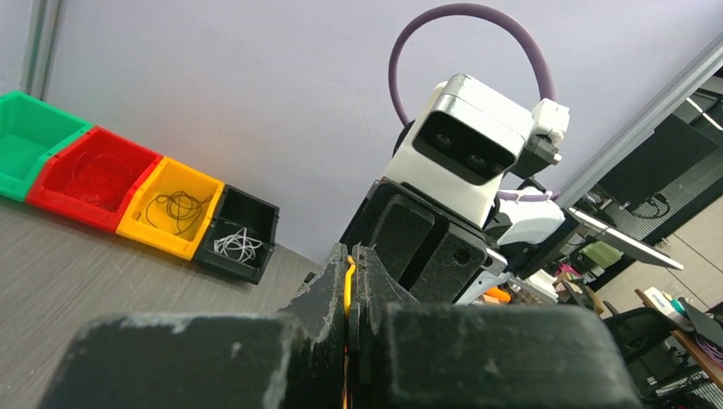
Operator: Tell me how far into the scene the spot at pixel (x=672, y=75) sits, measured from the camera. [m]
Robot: 0.664 meters.
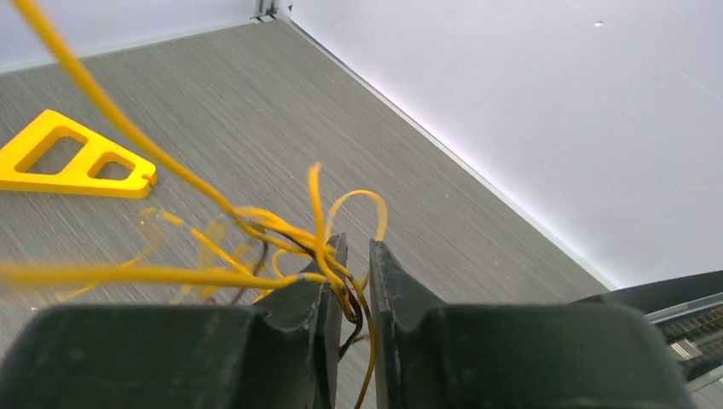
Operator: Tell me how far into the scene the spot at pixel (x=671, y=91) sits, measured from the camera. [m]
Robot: 0.388 meters.
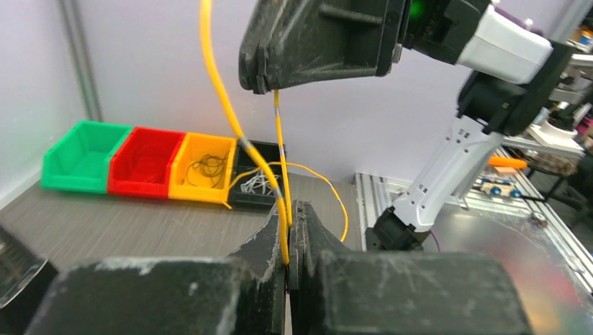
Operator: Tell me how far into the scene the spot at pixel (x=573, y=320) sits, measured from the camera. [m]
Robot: 0.598 meters.
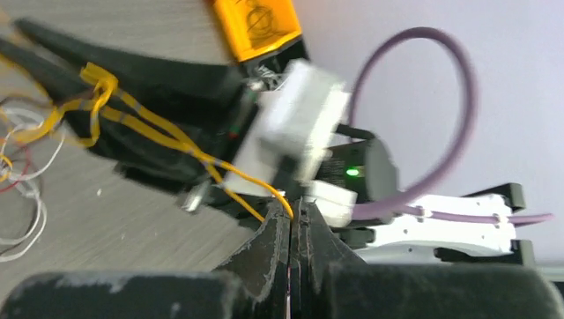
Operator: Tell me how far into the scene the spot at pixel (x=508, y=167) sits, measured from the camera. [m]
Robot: 0.773 meters.
